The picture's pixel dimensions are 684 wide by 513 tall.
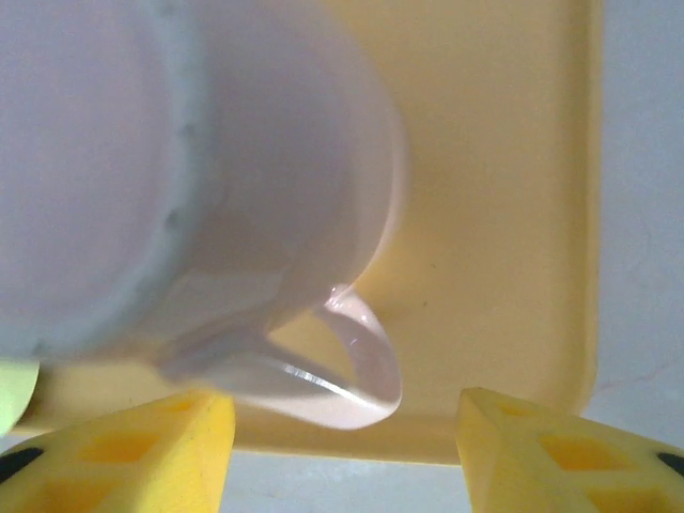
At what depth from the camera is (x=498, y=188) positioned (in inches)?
5.07

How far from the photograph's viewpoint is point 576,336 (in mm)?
128

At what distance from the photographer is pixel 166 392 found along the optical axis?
0.164 meters

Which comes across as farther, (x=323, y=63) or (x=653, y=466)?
(x=323, y=63)

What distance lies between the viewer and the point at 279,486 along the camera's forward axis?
16.3 cm

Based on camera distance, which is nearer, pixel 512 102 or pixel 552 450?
pixel 552 450

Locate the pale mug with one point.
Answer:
(215, 183)

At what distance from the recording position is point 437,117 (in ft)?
0.425

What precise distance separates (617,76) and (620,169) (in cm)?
2.7

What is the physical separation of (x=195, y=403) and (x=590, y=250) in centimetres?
11.6

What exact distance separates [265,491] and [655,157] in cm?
17.7

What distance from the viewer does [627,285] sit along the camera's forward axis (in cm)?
12.8

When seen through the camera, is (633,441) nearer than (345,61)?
Yes

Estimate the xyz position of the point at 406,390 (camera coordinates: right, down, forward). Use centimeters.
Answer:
(2.3, 4.6, 14.4)

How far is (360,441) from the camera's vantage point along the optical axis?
0.148 meters

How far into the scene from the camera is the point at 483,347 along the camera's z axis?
0.447 feet

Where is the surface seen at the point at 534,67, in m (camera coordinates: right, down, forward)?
(0.057, -0.055, 0.122)

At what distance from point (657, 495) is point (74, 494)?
8.0cm
